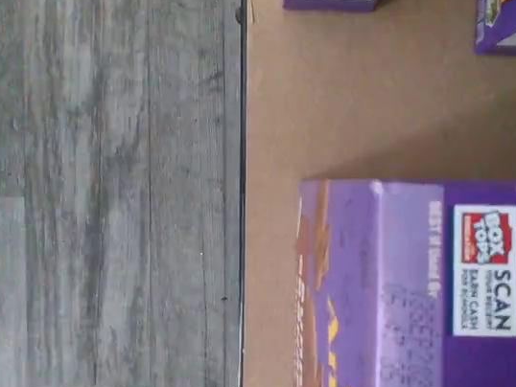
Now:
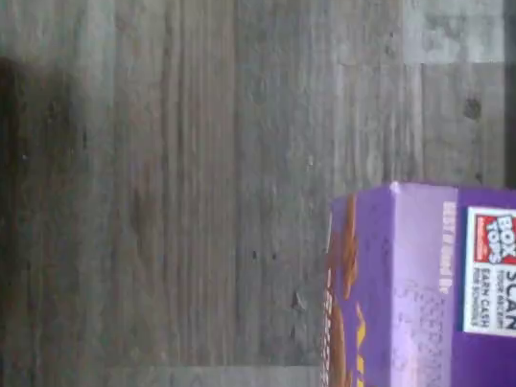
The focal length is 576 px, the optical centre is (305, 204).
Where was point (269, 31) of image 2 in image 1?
out of view
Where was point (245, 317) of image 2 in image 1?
out of view
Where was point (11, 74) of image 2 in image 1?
out of view
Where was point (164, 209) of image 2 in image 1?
out of view
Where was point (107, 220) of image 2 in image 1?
out of view
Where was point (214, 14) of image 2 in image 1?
out of view
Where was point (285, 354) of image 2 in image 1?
out of view
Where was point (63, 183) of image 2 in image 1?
out of view
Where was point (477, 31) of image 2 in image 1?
out of view
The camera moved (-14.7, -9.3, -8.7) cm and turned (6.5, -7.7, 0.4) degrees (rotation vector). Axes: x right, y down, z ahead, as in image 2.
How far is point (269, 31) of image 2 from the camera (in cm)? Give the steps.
Match in image 1: out of view, so can't triangulate
Estimated depth ≈ 48.9 cm
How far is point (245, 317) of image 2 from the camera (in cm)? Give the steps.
Match in image 1: out of view, so can't triangulate
Estimated depth ≈ 47.5 cm
